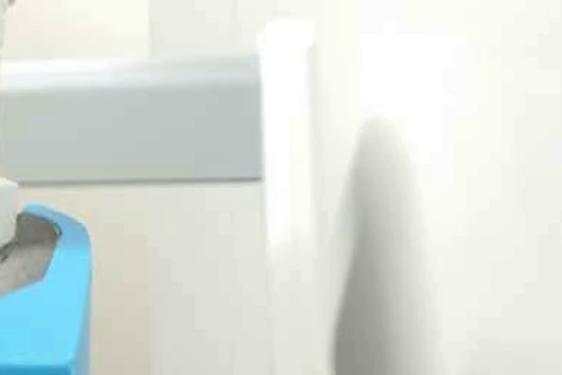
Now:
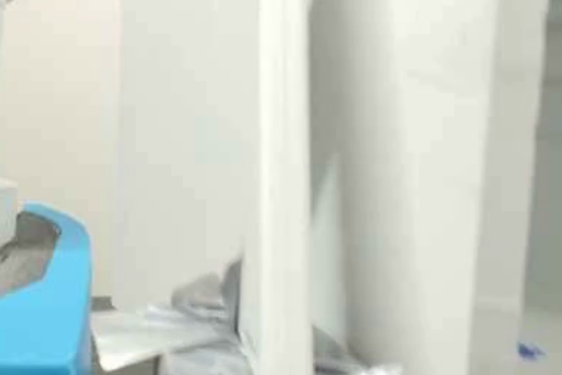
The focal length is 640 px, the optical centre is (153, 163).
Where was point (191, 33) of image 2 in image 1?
[218, 241]
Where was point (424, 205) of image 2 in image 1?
out of view
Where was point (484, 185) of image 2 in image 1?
out of view
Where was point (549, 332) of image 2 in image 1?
out of view
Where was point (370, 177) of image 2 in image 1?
out of view
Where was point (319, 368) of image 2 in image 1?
out of view
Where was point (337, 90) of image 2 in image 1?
out of view
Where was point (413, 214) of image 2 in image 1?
out of view
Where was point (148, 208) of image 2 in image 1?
out of view
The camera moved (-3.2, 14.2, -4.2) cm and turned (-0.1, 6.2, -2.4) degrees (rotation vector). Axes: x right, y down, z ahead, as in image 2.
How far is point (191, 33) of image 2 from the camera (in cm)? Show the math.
Same point in image 1: (218, 241)
Lens distortion: small
Corrected for the turn = (218, 241) rotated by (0.1, -6.2, 2.4) degrees = (145, 241)
Shift in y = 241 − 33 = 208 px
Pixels from centre = 241 − 163 = 78 px
Depth = (focal length × move down − pixels from centre × move ahead) / shift = (640 × 14.2 − 78 × (-4.2)) / 208 = (9088 − (-327.6)) / 208 = 9415.6 / 208 = 45.3 cm
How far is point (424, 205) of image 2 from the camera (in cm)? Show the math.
Same point in image 1: out of view, so can't triangulate
Estimated depth ≈ 28.3 cm
